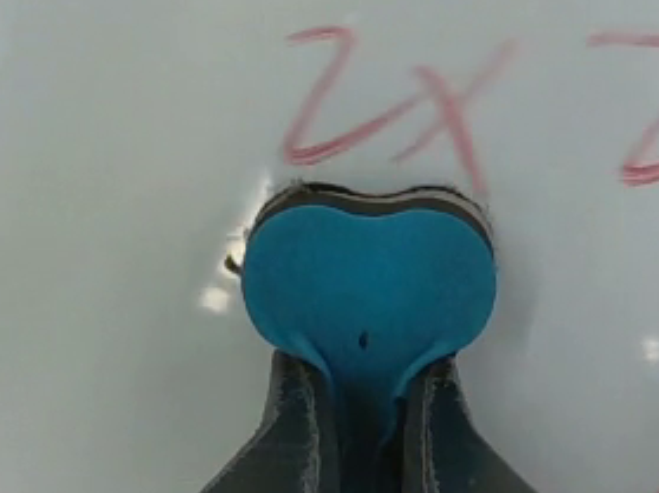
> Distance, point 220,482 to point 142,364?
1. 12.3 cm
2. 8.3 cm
2
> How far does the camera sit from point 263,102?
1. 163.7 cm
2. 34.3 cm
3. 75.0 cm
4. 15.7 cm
4
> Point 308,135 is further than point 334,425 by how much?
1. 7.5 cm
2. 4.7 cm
2
